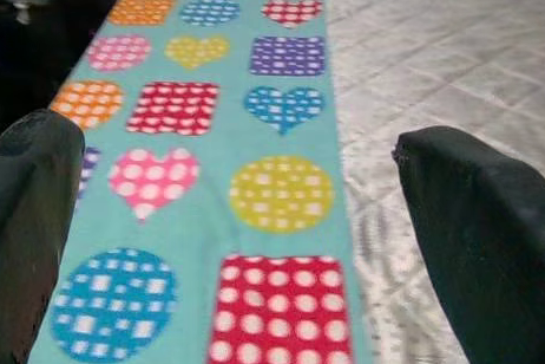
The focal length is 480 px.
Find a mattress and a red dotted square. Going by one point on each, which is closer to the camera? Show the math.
Mattress: at (459, 39), depth ≈ 88.2 cm
Red dotted square: at (281, 326), depth ≈ 48.5 cm
Compare the depths: 48.5 < 88.2
Closer to the camera: red dotted square
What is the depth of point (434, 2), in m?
1.00
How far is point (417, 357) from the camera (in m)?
0.45
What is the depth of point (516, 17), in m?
0.93
